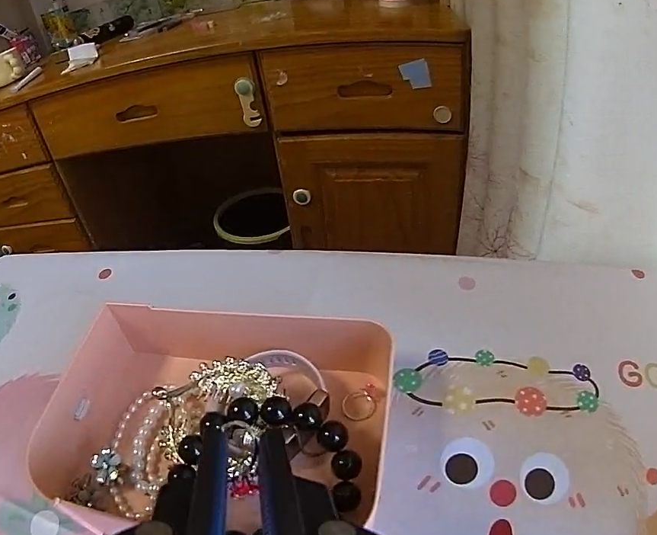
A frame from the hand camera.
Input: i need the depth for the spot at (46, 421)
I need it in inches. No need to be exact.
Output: 8
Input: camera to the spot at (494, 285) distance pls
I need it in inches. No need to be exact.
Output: 13
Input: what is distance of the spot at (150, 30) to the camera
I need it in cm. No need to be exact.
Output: 92
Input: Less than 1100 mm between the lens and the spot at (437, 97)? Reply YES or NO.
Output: YES.
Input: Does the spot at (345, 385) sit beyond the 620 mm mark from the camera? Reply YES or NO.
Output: NO.
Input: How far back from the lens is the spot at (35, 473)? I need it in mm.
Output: 181
